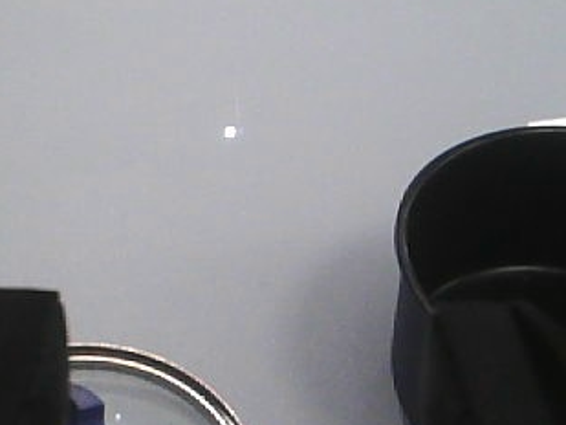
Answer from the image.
point-to-point distance the surface at (352, 196)–the surface at (57, 151):
7in
the surface at (57, 151) camera range:
22in
depth at the surface at (352, 196):
20in
the surface at (471, 308) z distance from camera:
4in
deeper object, the surface at (363, 405) vs the surface at (552, 405):
the surface at (363, 405)
estimated depth of the surface at (17, 378):
4in
